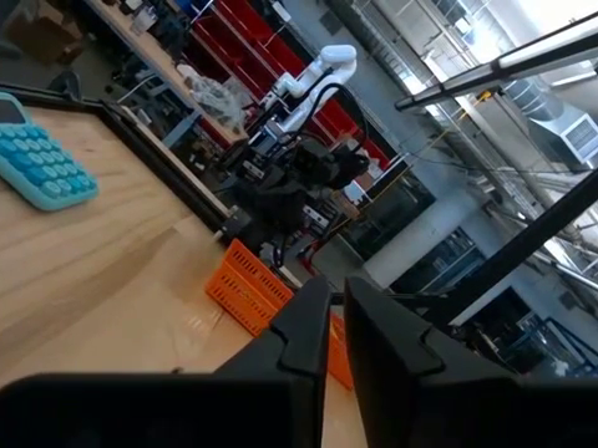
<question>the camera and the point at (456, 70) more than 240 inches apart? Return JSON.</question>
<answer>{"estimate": false}</answer>
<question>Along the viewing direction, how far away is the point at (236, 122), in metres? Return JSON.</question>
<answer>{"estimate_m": 2.37}</answer>
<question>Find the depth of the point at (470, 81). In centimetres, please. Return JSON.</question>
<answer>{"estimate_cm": 326}</answer>
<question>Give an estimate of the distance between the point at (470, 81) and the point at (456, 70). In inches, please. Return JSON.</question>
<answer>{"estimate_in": 38}</answer>
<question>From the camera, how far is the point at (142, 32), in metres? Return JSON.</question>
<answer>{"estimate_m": 2.41}</answer>
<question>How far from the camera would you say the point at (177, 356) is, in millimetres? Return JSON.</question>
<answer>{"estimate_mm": 422}</answer>
